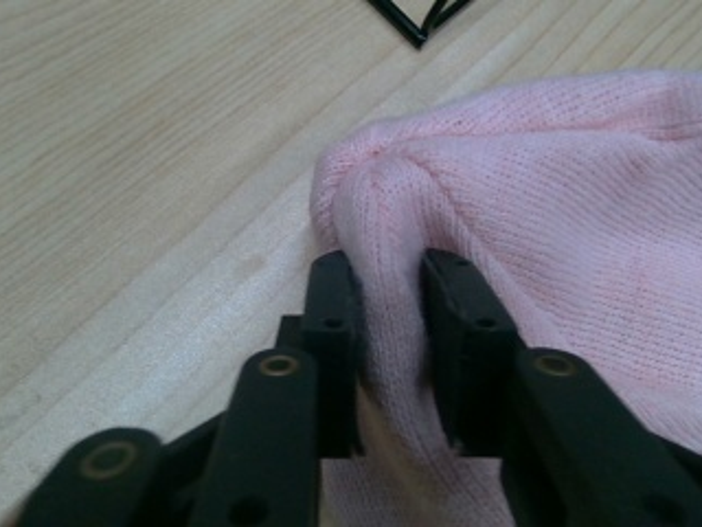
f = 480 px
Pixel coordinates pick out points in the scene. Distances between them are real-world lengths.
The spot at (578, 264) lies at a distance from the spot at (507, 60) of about 79 mm.
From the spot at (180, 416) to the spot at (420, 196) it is 86 mm.
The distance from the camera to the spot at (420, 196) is 102 mm.
